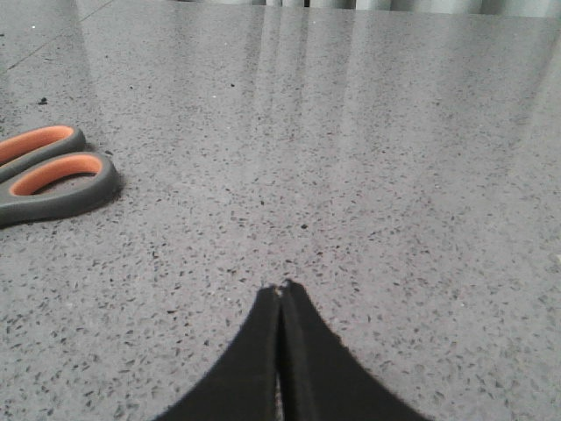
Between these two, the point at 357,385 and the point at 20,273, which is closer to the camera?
the point at 357,385

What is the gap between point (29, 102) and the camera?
30.0 centimetres

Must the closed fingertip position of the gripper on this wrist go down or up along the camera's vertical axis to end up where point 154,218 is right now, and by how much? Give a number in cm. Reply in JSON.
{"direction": "up", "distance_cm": 2.4}

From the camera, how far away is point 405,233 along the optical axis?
0.201 m

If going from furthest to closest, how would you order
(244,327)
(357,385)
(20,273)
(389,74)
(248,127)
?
(389,74) → (248,127) → (20,273) → (244,327) → (357,385)

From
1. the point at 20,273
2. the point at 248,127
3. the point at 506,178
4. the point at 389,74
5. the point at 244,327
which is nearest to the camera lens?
the point at 244,327

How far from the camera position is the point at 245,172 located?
0.239 m

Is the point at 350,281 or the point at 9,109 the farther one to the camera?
the point at 9,109

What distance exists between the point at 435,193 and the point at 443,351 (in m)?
0.097

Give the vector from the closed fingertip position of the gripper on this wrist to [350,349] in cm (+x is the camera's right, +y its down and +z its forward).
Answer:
(2.3, 2.0, 3.4)

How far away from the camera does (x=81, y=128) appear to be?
0.274m

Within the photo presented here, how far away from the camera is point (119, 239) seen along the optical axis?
0.192 meters

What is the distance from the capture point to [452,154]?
26.0 cm

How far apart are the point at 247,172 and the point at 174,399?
130 mm

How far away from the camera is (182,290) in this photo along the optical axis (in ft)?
0.558

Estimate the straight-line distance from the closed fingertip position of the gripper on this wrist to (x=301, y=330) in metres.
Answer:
0.030

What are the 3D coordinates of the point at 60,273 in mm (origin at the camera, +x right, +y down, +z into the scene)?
(-90, 29, 176)

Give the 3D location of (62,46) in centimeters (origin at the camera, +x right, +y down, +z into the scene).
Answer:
(-20.0, -13.9, 39.1)

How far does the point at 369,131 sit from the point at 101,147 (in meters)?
0.166

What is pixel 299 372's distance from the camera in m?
0.074

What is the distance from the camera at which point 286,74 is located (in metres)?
0.355

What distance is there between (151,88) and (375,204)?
202mm

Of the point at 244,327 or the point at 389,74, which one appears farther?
the point at 389,74

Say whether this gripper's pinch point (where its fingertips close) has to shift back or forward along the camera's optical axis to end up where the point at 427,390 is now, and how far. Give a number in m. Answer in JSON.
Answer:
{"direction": "forward", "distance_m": 0.023}

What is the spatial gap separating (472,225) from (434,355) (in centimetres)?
8.0

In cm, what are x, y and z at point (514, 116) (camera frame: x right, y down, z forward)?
(16.3, -6.0, 30.5)

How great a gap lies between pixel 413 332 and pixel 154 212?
0.420ft
